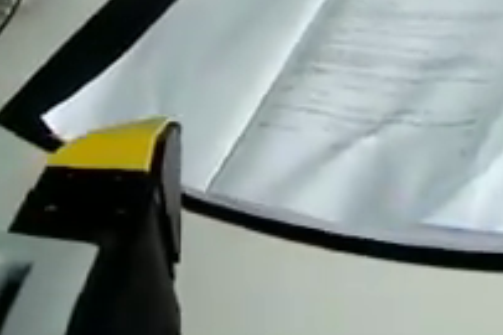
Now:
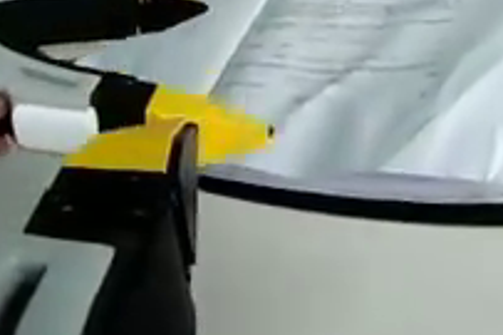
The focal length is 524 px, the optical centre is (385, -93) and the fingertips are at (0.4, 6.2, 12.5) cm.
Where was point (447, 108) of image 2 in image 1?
[485, 167]
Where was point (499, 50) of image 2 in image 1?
out of view
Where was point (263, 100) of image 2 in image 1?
[300, 145]
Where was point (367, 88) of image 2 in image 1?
[406, 141]
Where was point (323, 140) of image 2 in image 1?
[364, 188]
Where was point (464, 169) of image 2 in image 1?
[500, 224]
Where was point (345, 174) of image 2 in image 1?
[387, 223]
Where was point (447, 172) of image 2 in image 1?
[484, 225]
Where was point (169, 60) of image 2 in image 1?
[195, 93]
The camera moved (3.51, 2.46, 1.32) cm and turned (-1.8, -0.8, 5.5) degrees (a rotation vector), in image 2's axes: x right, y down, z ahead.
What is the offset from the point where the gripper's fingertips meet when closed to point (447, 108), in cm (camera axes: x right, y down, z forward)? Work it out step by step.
Same point in image 1: (485, 167)
Lens distortion: too large to triangulate
Estimated depth ≈ 21.4 cm
Right of the camera ≈ 2.7 cm
Down from the camera ≈ 8.7 cm
From the fingertips = (right, down, depth) − fingertips = (2.7, 8.7, 21.4) − (0.4, 6.2, 12.5) = (2.3, 2.5, 8.9) cm
Would the fingertips close on that exact spot? no
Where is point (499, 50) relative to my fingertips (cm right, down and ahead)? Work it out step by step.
Same point in image 1: out of view, so can't triangulate
Estimated depth ≈ 23.7 cm
Right of the camera ≈ 5.4 cm
Down from the camera ≈ 6.8 cm
From the fingertips = (right, down, depth) − fingertips = (5.4, 6.8, 23.7) − (0.4, 6.2, 12.5) = (5.0, 0.6, 11.2) cm
Would the fingertips close on that exact spot? no
